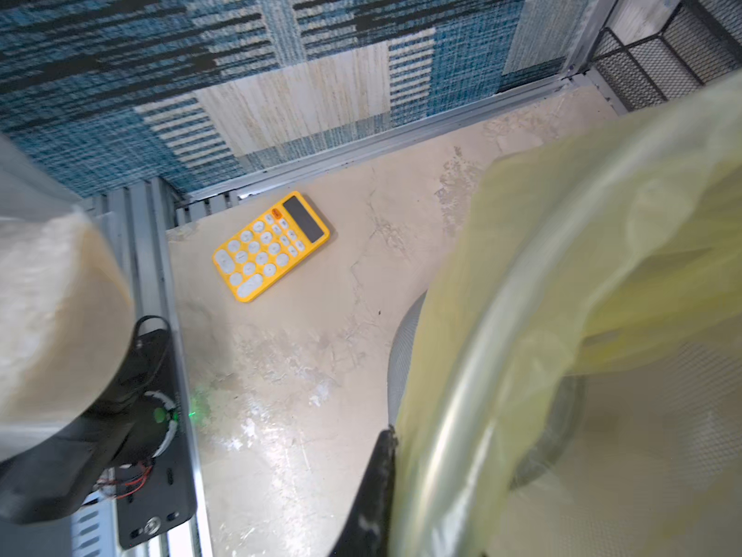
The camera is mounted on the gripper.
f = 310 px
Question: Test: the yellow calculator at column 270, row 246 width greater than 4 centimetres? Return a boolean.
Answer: true

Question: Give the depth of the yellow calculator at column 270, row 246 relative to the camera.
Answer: Looking through the camera, the yellow calculator at column 270, row 246 is about 41.1 centimetres away.

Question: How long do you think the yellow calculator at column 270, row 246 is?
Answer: From one end to the other, the yellow calculator at column 270, row 246 is roughly 14.1 centimetres.

